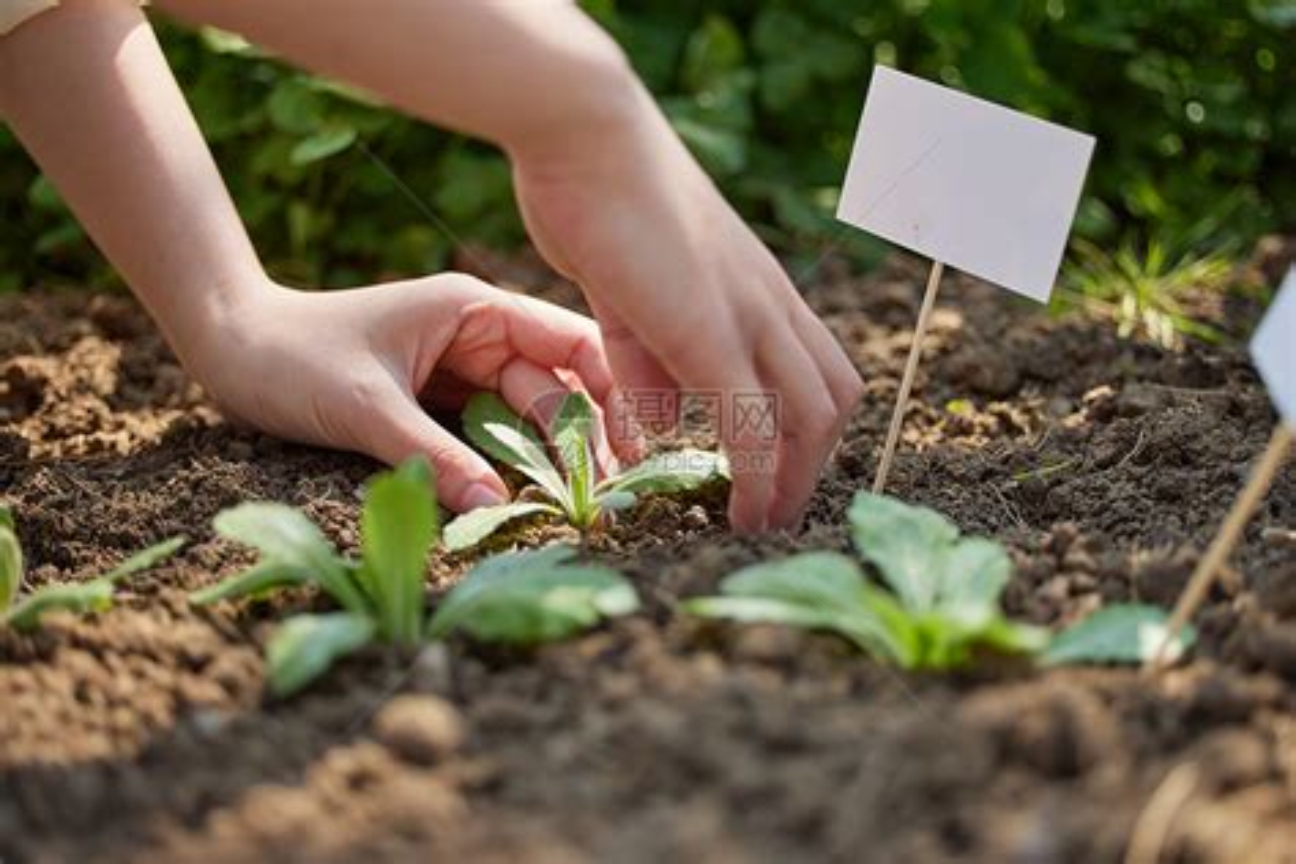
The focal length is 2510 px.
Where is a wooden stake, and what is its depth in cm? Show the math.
Location: (909, 378)
Edges: (876, 493), (939, 263)
Span in pixels = √((939 - 876)² + (493 - 263)²) = 238 px
True span ≈ 7.9 cm
Distance = focal length · true span / span in pixels = 2510 · 7.9 / 238 = 83.3 cm
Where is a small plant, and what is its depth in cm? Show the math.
Location: (920, 597)
Edges: (690, 602), (1160, 630)
Span in pixels = √((1160 - 690)² + (630 - 602)²) = 471 px
True span ≈ 13.1 cm
Distance = focal length · true span / span in pixels = 2510 · 13.1 / 471 = 69.8 cm
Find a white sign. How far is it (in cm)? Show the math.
Location: (966, 181)
Edges: (859, 129), (1070, 231)
Span in pixels = √((1070 - 859)² + (231 - 129)²) = 234 px
True span ≈ 7.7 cm
Distance = focal length · true span / span in pixels = 2510 · 7.7 / 234 = 82.6 cm
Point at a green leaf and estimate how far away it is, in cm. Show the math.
Location: (816, 602)
Edges: (687, 602), (906, 622)
Span in pixels = √((906 - 687)² + (622 - 602)²) = 220 px
True span ≈ 6.1 cm
Distance = focal length · true span / span in pixels = 2510 · 6.1 / 220 = 69.6 cm
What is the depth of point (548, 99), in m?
0.706
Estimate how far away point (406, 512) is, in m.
0.715
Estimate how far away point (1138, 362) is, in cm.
105.9
